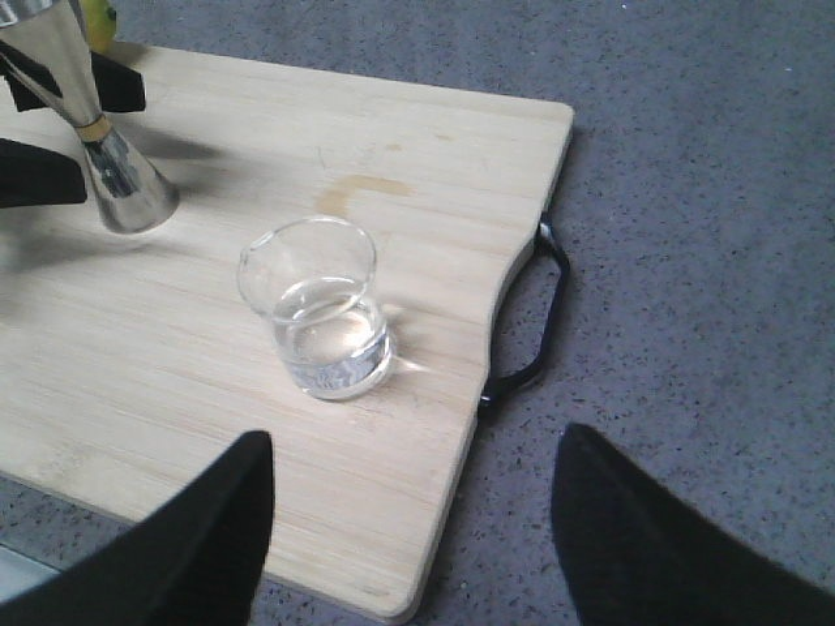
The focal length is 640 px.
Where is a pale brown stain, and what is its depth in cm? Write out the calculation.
Location: (332, 202)
Edges: (317, 205), (394, 180)
Size in the image = sqrt((394 - 317)^2 + (205 - 180)^2) = 81 px
Physical size ≈ 4.2 cm
Depth = focal length * physical size / size in the image = 640 * 4.2 / 81 = 33.2 cm
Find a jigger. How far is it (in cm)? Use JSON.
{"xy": [45, 51], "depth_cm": 25.9}
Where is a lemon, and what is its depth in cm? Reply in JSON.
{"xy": [99, 33], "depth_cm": 40.2}
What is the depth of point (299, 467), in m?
0.24
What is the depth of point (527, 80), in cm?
40.7
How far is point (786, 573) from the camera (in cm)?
7.1
